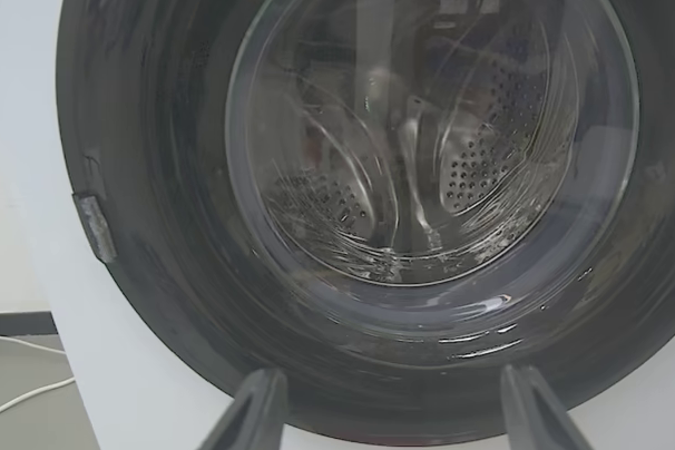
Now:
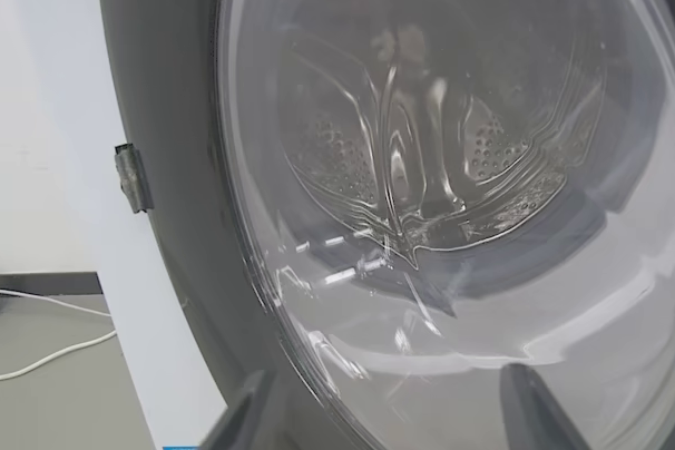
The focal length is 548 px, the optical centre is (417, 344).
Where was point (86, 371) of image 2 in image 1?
[47, 417]
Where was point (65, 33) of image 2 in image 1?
[14, 72]
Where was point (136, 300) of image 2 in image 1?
[95, 345]
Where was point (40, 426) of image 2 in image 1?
out of view
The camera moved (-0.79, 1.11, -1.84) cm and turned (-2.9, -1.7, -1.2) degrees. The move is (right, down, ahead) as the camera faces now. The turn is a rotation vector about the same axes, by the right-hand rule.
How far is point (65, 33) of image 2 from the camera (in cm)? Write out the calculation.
In image 1: (14, 72)
Lens distortion: too large to triangulate
Estimated depth ~ 35.3 cm
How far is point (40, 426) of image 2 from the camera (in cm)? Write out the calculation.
In image 1: out of view, so can't triangulate
Estimated depth ~ 81.0 cm
